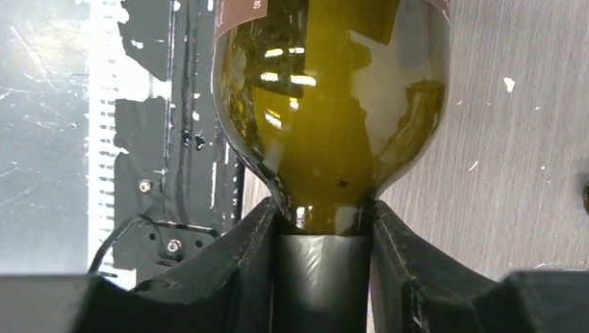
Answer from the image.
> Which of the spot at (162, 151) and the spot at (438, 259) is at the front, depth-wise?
Closer: the spot at (438, 259)
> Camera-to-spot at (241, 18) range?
Estimated at 10.9 cm.
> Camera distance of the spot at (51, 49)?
34.7 cm.
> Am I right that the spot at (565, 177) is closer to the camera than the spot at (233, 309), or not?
no
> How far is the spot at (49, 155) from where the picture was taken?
36.6 cm or so.
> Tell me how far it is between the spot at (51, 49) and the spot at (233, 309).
About 34.6 cm, straight-line.
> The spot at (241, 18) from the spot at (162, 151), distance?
Around 25.7 cm.
